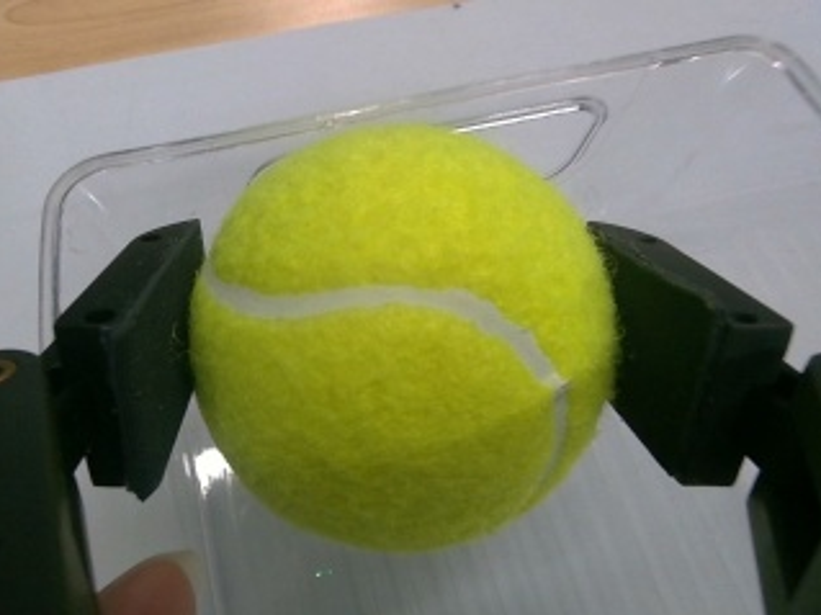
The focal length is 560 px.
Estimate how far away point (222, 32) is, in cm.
25.8
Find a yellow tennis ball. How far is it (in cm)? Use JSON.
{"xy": [402, 338], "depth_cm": 7.5}
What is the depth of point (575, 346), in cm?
8.1
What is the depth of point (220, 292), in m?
0.09
